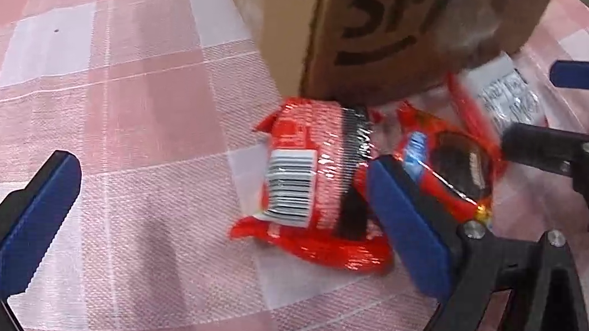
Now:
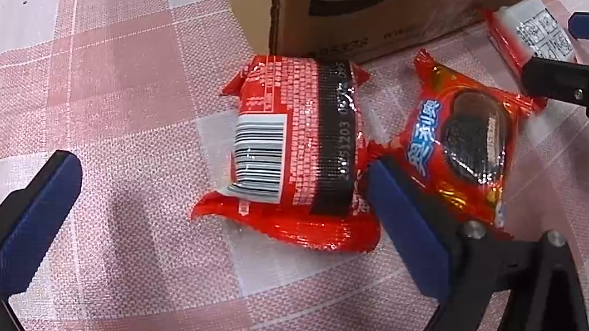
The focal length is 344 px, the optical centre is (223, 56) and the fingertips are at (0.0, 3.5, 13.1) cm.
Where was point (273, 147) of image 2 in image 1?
[303, 178]
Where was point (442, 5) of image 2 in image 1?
[449, 54]
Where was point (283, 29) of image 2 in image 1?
[314, 76]
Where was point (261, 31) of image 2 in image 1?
[292, 77]
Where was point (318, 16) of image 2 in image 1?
[342, 65]
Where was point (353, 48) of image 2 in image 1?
[369, 92]
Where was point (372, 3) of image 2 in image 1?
[389, 53]
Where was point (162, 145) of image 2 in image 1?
[196, 174]
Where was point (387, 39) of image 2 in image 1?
[399, 84]
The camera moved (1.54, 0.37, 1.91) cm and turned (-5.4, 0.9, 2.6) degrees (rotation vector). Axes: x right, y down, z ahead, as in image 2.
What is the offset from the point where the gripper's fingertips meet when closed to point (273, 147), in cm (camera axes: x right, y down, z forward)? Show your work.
In image 1: (303, 178)
Lens distortion: too large to triangulate
Depth ≈ 11.6 cm
Right of the camera ≈ 1.8 cm
Down from the camera ≈ 3.2 cm
Offset = (right, down, depth) − fingertips = (1.8, 3.2, 11.6) − (0.0, 3.5, 13.1) = (1.8, -0.3, -1.5) cm
Between the fingers? yes
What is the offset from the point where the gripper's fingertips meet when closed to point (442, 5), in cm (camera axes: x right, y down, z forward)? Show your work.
In image 1: (449, 54)
Lens distortion: too large to triangulate
Depth ≈ 15.6 cm
Right of the camera ≈ 11.8 cm
Down from the camera ≈ -2.7 cm
Offset = (right, down, depth) − fingertips = (11.8, -2.7, 15.6) − (0.0, 3.5, 13.1) = (11.8, -6.2, 2.5) cm
Between the fingers? no
